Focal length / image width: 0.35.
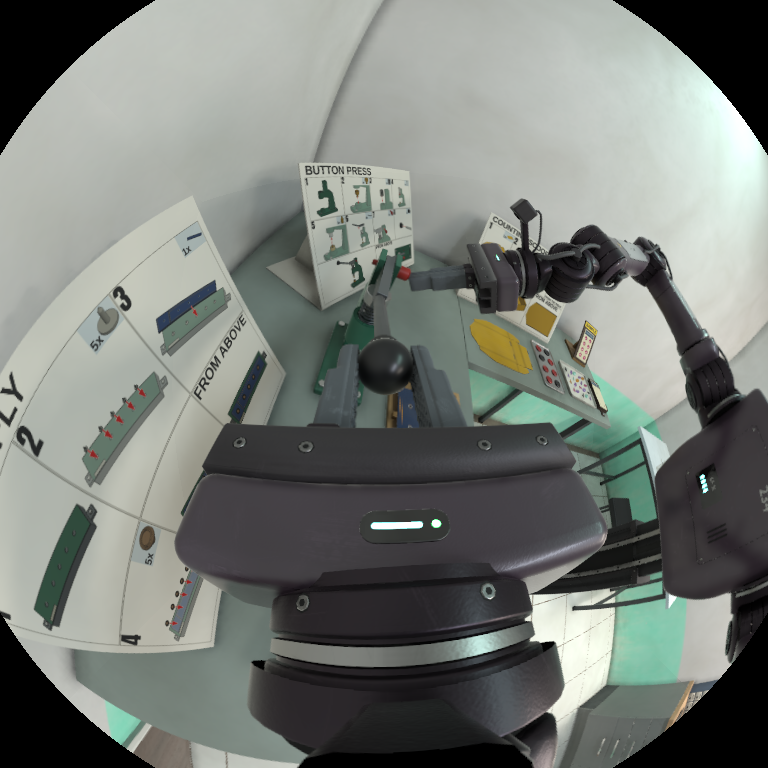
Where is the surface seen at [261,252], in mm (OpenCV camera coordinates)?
(-310, -333, 577)

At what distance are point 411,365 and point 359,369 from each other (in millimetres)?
28

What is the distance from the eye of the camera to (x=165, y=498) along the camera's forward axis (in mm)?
176

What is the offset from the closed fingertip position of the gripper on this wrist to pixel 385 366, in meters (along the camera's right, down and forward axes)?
(0.001, 0.006, -0.029)

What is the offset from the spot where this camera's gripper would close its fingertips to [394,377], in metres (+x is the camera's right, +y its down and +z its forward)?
(0.005, 0.012, -0.027)

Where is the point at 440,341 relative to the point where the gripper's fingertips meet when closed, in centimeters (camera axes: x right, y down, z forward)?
(13.3, -8.5, 45.7)

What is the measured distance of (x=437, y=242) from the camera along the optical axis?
2.785 feet

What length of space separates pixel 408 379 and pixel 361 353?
0.029m

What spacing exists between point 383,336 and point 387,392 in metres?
0.037

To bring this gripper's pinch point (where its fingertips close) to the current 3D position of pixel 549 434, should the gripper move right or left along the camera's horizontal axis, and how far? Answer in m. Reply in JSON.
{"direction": "right", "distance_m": 0.054}

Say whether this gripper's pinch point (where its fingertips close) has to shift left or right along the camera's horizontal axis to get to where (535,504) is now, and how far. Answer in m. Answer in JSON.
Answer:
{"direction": "right", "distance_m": 0.037}

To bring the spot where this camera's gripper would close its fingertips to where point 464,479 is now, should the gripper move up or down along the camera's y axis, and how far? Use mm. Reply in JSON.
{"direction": "down", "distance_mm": 40}

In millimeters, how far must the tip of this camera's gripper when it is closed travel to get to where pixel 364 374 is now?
28

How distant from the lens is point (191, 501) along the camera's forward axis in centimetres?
5.1

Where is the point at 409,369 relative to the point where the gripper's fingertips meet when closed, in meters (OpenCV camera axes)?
(0.013, 0.007, -0.022)

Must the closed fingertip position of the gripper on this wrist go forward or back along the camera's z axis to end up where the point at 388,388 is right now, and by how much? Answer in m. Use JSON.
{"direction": "back", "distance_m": 0.023}

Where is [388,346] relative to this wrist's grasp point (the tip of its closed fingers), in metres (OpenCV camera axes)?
(0.002, -0.004, -0.025)

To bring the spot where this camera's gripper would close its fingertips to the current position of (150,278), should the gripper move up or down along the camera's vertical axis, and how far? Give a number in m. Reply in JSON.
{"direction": "up", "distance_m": 0.079}

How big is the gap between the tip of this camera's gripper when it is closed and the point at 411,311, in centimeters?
51.3

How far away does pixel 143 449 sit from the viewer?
161 mm
